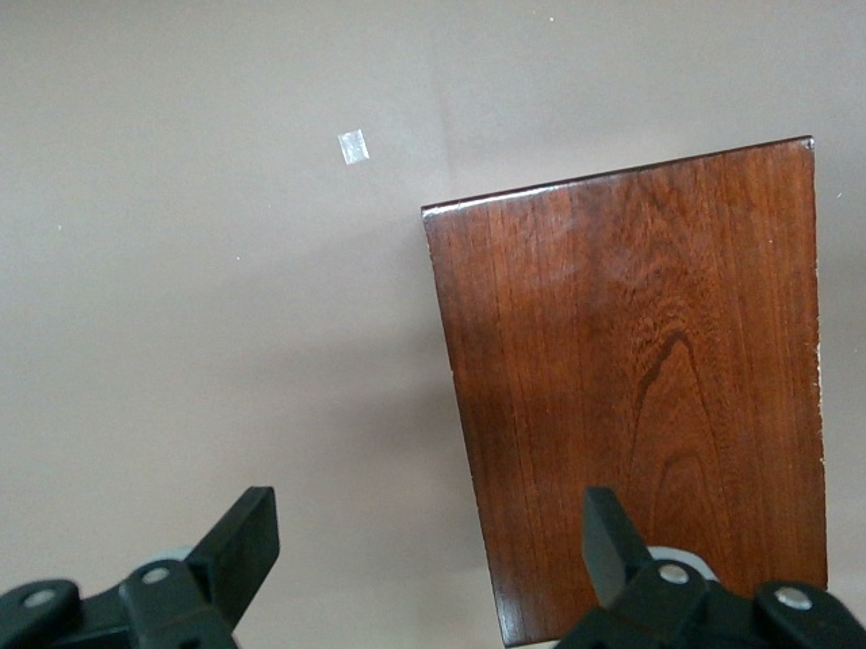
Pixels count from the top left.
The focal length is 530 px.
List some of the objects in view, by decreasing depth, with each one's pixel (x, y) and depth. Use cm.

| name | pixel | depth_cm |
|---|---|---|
| white tape piece | [353, 146] | 52.3 |
| brown wooden board | [650, 334] | 35.6 |

